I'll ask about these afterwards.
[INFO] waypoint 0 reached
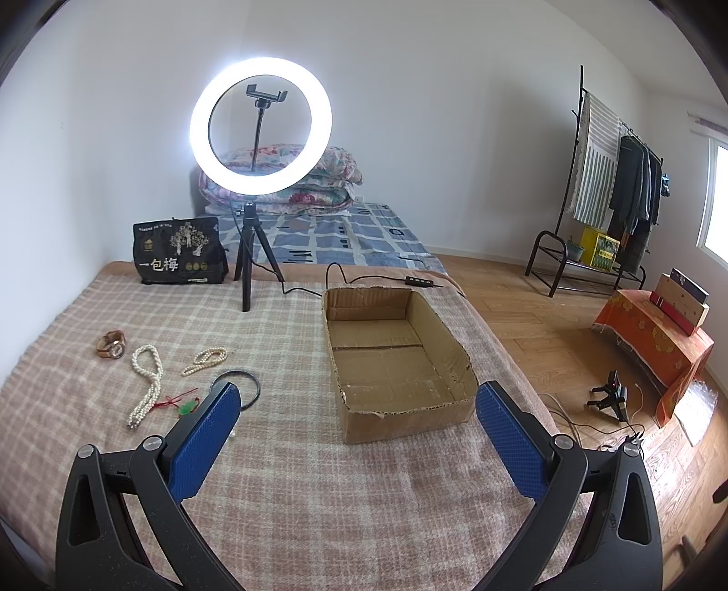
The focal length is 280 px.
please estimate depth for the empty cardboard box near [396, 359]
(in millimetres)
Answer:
Estimated at 423 mm.
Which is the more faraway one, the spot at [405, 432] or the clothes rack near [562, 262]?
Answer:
The clothes rack near [562, 262] sits farther back.
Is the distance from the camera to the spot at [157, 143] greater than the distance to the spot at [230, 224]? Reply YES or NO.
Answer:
NO
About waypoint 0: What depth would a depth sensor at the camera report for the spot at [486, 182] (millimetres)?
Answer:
I'd say 1663 mm.
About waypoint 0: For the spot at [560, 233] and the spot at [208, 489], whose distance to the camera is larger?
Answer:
The spot at [560, 233], by depth.
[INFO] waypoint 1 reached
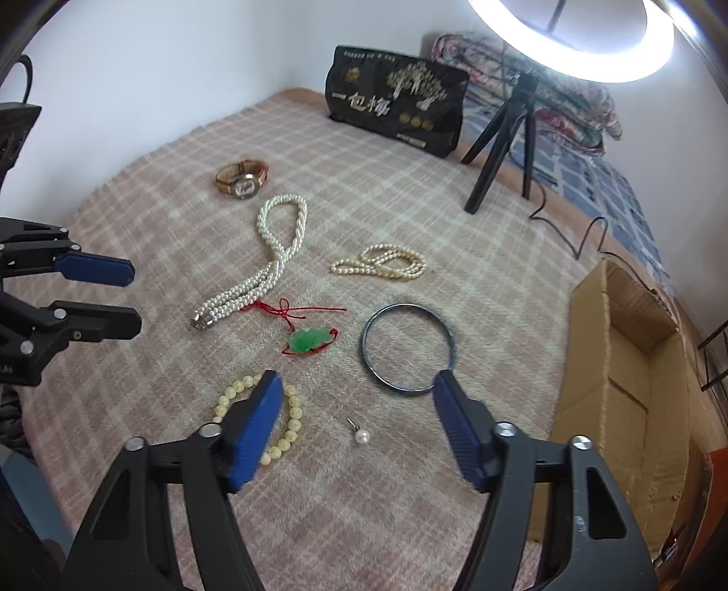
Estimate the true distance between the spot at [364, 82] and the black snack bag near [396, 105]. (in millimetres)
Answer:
Roughly 71 mm.
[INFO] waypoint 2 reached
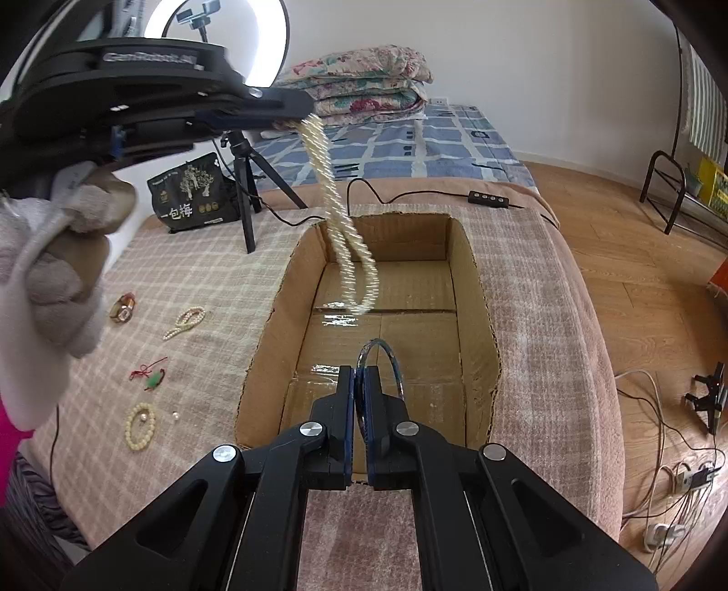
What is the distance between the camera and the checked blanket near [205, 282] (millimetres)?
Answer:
Its depth is about 392 mm.
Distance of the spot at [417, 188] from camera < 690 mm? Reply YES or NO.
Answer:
YES
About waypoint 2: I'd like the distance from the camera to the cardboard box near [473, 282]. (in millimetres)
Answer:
229 mm.
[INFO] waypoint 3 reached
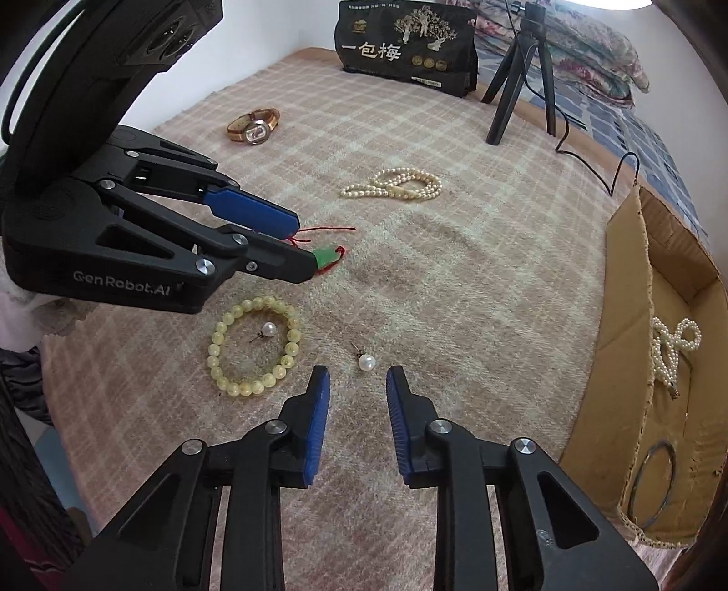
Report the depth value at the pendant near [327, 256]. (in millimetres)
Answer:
Estimated at 178 mm.
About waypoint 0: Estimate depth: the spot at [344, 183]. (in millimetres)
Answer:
Looks like 1176 mm.
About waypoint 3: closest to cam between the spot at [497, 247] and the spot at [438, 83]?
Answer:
The spot at [497, 247] sits closer.
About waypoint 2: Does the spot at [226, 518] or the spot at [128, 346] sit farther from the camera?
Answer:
Probably the spot at [128, 346].
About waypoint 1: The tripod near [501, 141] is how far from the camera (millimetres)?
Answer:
Close to 261 mm.
